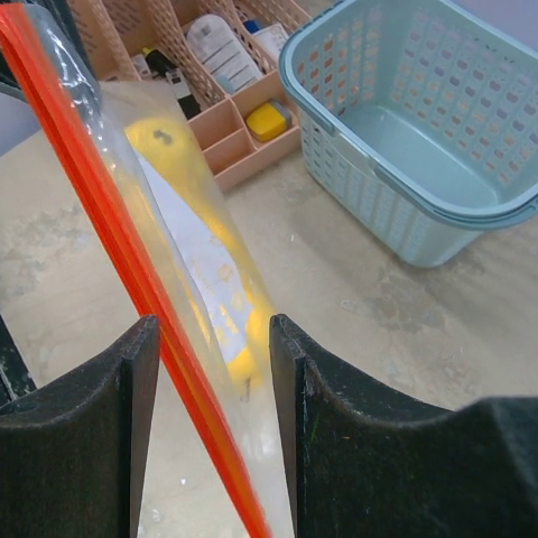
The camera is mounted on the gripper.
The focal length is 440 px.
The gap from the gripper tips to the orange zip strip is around 103 millimetres.
